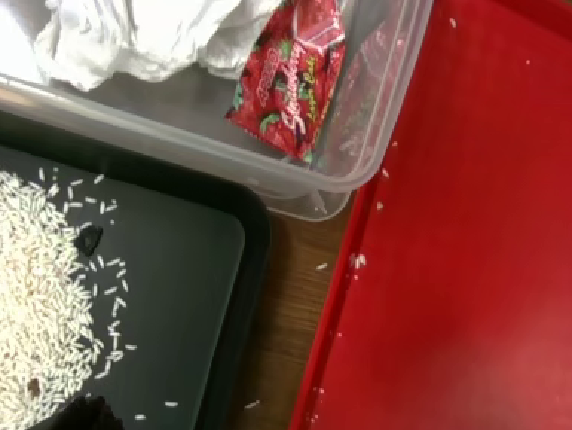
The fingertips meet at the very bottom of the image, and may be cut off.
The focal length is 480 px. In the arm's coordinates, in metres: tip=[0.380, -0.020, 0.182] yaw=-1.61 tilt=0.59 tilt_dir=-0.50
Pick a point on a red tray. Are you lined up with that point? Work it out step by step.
Red tray: at (563, 161)
Spot straight below the gripper: (255, 331)
Error right in the image ≈ 0.215 m
Error up in the image ≈ 0.118 m
Image right, in the arm's axes = (cos(yaw), sin(yaw)) = (cos(-1.61), sin(-1.61)) = (-0.039, -0.999)
Image up, in the arm's axes = (-sin(yaw), cos(yaw)) = (0.999, -0.039)
Move = error right × image right + error up × image up = 0.215 × (-0.039, -0.999) + 0.118 × (0.999, -0.039) = (0.109, -0.219) m
Target = tip + move = (0.380, -0.020) + (0.109, -0.219) = (0.489, -0.239) m
Length of the move = √(0.109² + (-0.219)²) = 0.245 m
Lined up (within 0.02 m)? 0.245 ≥ 0.02, so no
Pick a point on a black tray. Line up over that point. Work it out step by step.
Black tray: at (190, 234)
Spot straight below the gripper: (255, 331)
Error right in the image ≈ -0.037 m
Error up in the image ≈ 0.055 m
Image right, in the arm's axes = (cos(yaw), sin(yaw)) = (cos(-1.61), sin(-1.61)) = (-0.039, -0.999)
Image up, in the arm's axes = (-sin(yaw), cos(yaw)) = (0.999, -0.039)
Move = error right × image right + error up × image up = -0.037 × (-0.039, -0.999) + 0.055 × (0.999, -0.039) = (0.056, 0.035) m
Target = tip + move = (0.380, -0.020) + (0.056, 0.035) = (0.436, 0.015) m
Length of the move = √(0.056² + 0.035²) = 0.066 m
Lined up before moving (within 0.02 m)? 0.066 ≥ 0.02, so no
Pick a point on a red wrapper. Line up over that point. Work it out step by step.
Red wrapper: at (293, 64)
Spot straight below the gripper: (255, 331)
Error right in the image ≈ 0.015 m
Error up in the image ≈ 0.152 m
Image right, in the arm's axes = (cos(yaw), sin(yaw)) = (cos(-1.61), sin(-1.61)) = (-0.039, -0.999)
Image up, in the arm's axes = (-sin(yaw), cos(yaw)) = (0.999, -0.039)
Move = error right × image right + error up × image up = 0.015 × (-0.039, -0.999) + 0.152 × (0.999, -0.039) = (0.151, -0.021) m
Target = tip + move = (0.380, -0.020) + (0.151, -0.021) = (0.531, -0.041) m
Length of the move = √(0.151² + (-0.021)²) = 0.152 m
Lined up before moving (within 0.02 m)? 0.152 ≥ 0.02, so no
